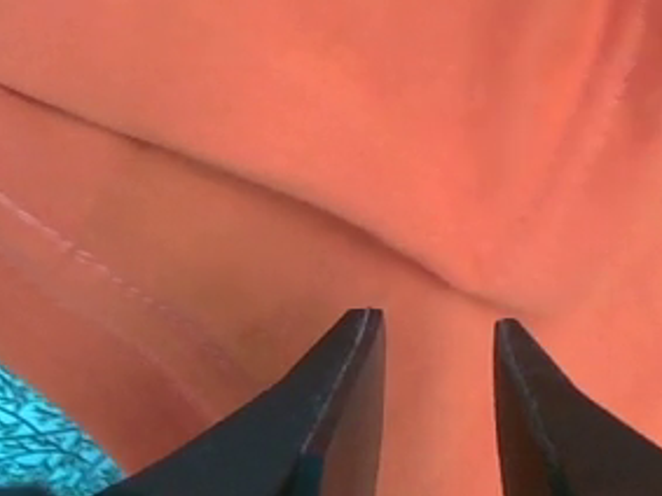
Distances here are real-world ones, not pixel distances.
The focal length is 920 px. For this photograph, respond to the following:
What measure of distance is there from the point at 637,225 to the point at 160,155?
0.100 m

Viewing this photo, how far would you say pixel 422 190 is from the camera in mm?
175

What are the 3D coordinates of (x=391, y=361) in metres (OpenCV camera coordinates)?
(0.012, 0.022, 0.183)

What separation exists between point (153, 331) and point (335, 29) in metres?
0.063

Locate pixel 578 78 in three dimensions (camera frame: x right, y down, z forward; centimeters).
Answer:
(4.9, -3.3, 17.6)

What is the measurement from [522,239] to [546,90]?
0.030m

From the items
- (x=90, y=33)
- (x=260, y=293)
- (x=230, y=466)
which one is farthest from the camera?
(x=260, y=293)

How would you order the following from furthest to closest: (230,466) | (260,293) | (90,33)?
(260,293) > (90,33) > (230,466)

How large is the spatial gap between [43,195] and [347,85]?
5.4 centimetres

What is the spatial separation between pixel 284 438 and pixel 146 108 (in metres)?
0.080

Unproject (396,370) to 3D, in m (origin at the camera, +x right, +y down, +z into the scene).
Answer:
(0.013, 0.024, 0.184)

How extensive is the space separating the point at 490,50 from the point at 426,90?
0.014 meters

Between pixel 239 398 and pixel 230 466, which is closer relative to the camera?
pixel 230 466

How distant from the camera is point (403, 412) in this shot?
0.187 meters

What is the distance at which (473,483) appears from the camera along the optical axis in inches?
7.82

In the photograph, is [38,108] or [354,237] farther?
[354,237]

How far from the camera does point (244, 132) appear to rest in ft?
0.531

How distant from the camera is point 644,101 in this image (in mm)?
182

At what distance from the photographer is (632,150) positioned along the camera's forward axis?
18.5 centimetres

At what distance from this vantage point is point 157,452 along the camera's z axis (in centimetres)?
17.8

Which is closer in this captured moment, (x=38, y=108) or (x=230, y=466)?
(x=230, y=466)

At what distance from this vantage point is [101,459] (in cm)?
17.5

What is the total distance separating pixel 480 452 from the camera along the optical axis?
196mm
